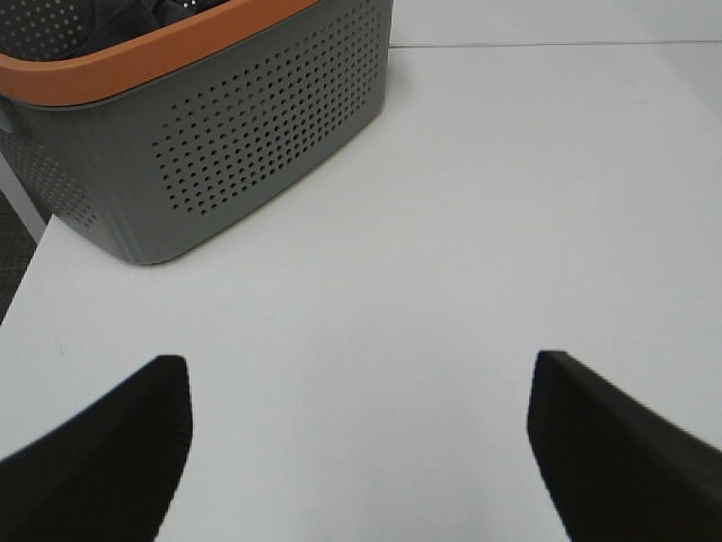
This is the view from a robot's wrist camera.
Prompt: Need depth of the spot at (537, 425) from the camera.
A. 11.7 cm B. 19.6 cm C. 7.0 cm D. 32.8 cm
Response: A

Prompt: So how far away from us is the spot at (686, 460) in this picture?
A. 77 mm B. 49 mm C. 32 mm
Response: A

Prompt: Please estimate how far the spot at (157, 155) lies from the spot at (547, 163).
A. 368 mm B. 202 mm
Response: A

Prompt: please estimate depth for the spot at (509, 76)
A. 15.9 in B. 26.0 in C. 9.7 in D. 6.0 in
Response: B

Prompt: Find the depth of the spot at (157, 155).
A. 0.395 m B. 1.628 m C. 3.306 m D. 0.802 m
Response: A

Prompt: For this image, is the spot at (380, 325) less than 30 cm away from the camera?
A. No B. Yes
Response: A

